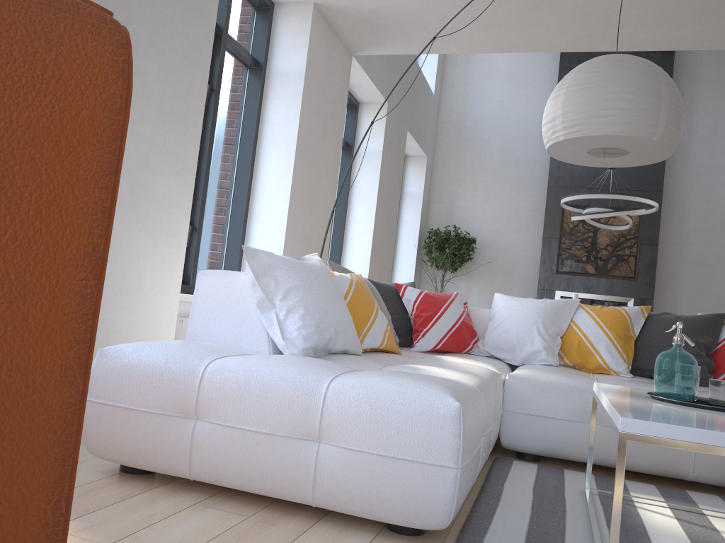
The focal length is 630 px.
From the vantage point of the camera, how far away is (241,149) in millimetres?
4965

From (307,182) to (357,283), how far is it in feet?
7.73

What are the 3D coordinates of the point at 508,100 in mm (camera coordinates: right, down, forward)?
(2214, -2600, 9507)

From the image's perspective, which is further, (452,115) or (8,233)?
(452,115)

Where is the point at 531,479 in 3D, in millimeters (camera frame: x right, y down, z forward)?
(699, 860, 2598)

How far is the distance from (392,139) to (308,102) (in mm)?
2567

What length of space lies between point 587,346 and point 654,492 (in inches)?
39.2

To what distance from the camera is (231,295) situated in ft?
8.27

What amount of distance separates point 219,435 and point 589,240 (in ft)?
25.2

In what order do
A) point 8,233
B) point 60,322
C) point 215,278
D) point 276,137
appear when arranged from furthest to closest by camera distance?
point 276,137 → point 215,278 → point 60,322 → point 8,233

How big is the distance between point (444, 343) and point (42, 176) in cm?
339

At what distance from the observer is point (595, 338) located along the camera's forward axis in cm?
346

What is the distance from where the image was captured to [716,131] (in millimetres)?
8632

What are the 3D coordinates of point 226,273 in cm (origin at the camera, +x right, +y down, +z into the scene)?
(-55, 1, 254)

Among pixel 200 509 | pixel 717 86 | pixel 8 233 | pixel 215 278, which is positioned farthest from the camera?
pixel 717 86

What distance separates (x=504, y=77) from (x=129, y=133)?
25.1 feet

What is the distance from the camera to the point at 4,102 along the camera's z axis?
33 cm

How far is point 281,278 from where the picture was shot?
8.01 ft

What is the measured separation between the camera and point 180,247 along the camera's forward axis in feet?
11.6

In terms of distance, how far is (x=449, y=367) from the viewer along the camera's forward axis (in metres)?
2.69

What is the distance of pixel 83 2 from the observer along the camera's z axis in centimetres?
37

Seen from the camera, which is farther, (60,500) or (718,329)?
(718,329)

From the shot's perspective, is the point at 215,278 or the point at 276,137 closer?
the point at 215,278
